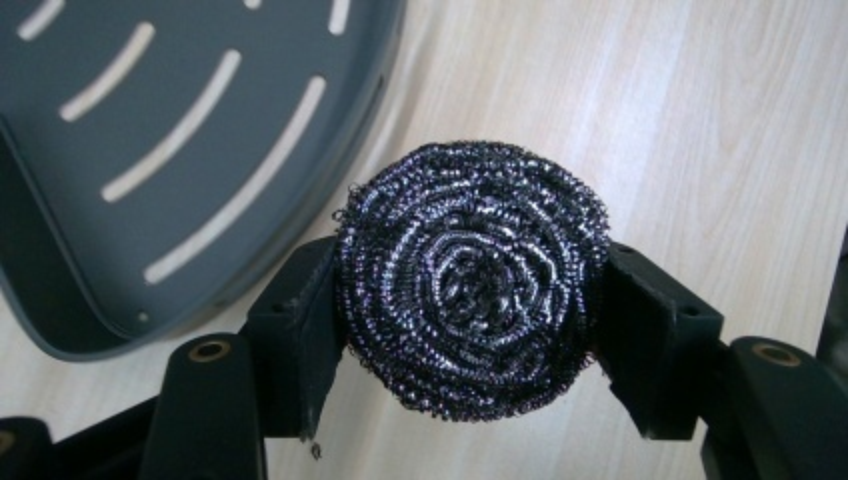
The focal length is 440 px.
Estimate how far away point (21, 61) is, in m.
0.191
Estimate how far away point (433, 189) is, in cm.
8.4
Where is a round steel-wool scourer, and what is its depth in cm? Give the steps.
Location: (473, 253)
Edge pixels: (472, 143), (472, 421)
Size in pixels = 421 - 143 = 278 px
Physical size ≈ 5.4 cm
Depth = focal length × physical size / size in pixels = 440 × 5.4 / 278 = 8.5 cm
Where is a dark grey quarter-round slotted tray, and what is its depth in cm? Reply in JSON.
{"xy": [187, 107], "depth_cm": 19.3}
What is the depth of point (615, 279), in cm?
8.6
